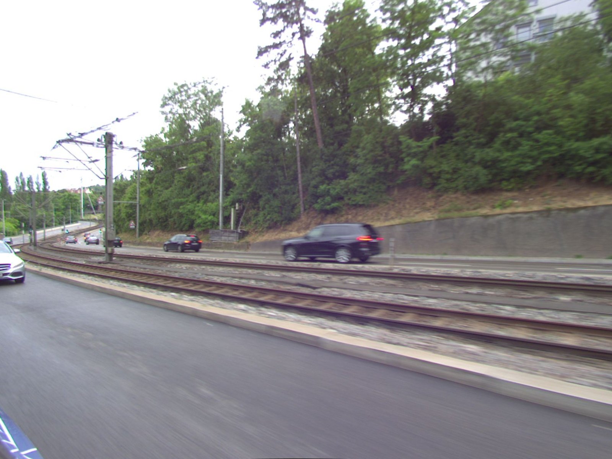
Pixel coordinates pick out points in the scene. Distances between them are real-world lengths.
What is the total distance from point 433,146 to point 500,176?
523 cm

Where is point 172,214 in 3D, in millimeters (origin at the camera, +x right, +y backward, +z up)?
(-13823, -39216, 1484)

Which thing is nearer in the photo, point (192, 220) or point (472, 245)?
point (472, 245)

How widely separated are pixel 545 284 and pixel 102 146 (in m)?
20.9

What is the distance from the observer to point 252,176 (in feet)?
97.9

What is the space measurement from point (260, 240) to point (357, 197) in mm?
8807

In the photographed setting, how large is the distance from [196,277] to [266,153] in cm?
1523

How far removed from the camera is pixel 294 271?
1312 cm

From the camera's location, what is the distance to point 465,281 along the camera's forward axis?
31.0ft

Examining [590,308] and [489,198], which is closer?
[590,308]

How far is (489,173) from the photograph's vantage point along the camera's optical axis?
2058 cm

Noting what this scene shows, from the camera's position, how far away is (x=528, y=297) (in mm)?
7917

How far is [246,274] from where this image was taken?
13.6 metres

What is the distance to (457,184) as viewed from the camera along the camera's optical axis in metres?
22.3

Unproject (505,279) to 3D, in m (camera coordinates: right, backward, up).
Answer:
(5.37, -10.40, -1.30)

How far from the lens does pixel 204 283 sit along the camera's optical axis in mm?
12305

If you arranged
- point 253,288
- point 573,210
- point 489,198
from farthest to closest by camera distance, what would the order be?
point 489,198 → point 573,210 → point 253,288

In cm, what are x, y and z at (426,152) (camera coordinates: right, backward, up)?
(800, -2555, 496)

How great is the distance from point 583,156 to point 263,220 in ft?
71.1

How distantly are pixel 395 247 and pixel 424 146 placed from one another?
37.3 ft

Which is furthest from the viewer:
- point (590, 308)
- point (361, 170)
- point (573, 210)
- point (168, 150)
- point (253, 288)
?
point (168, 150)

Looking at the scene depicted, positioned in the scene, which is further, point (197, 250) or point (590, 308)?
point (197, 250)

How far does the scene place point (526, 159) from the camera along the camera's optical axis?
20.1 meters
